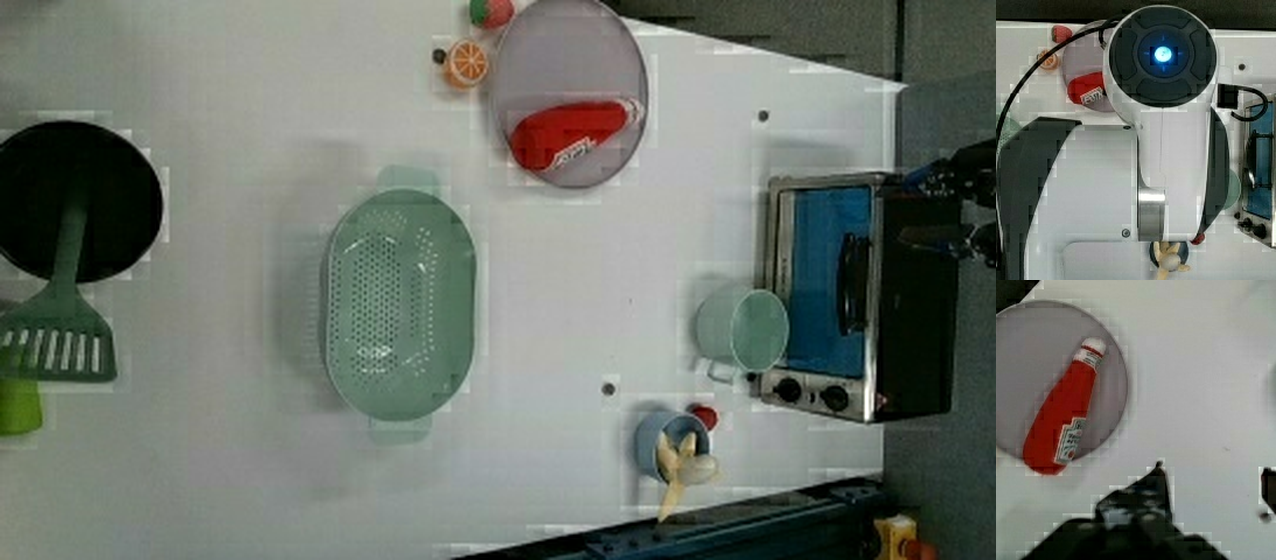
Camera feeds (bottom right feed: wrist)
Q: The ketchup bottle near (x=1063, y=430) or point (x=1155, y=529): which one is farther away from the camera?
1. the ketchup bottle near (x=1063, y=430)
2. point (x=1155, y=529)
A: 1
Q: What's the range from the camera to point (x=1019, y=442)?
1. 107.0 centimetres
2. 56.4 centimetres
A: 2
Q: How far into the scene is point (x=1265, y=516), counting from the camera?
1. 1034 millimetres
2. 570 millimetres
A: 2
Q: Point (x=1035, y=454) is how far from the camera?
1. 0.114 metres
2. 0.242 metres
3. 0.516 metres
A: 3
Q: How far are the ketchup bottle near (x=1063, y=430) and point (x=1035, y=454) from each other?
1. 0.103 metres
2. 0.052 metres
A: 2
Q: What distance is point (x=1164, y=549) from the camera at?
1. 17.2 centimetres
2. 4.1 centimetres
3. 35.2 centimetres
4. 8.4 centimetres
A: 4
